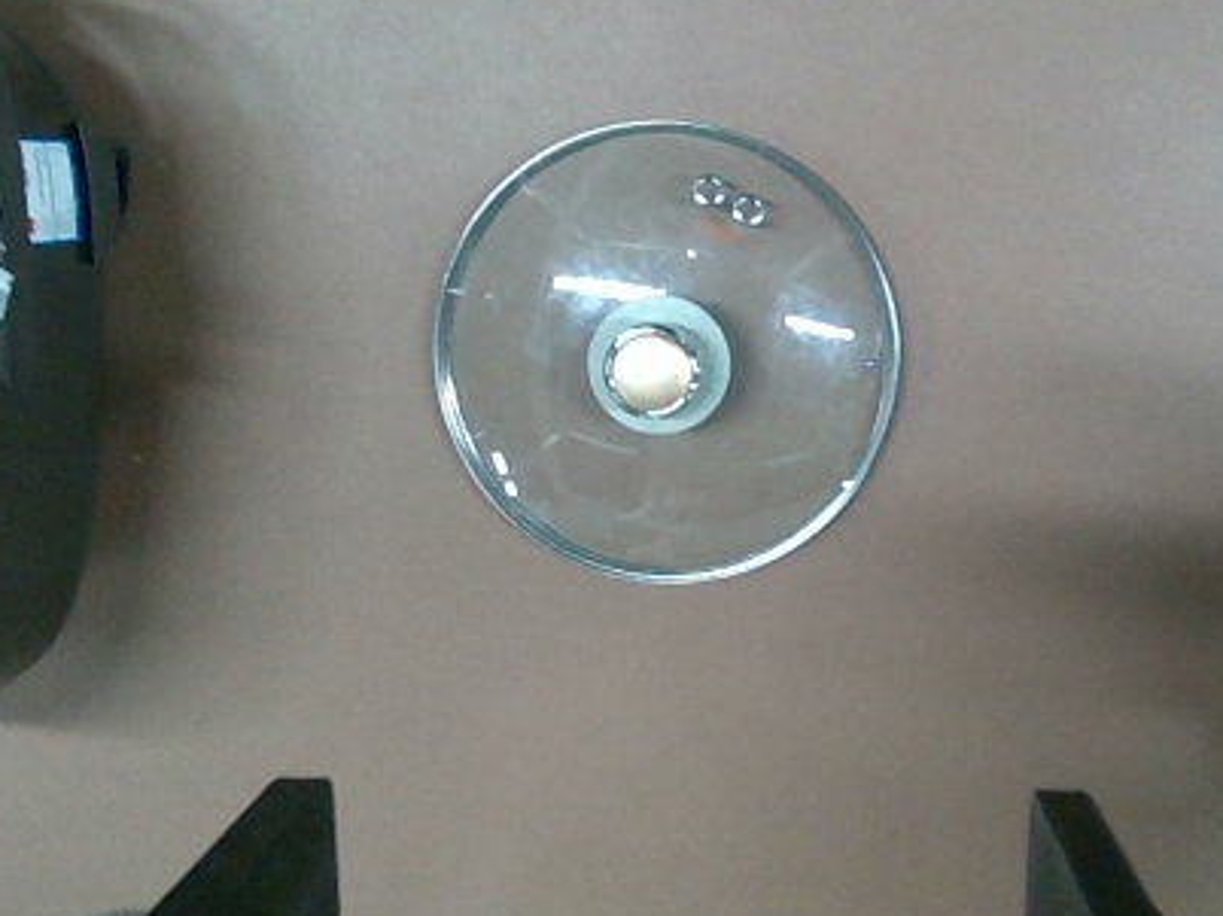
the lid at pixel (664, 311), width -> The width across the lid at pixel (664, 311) works out to 241 millimetres.
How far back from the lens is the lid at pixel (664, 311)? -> The estimated depth of the lid at pixel (664, 311) from the camera is 584 millimetres.
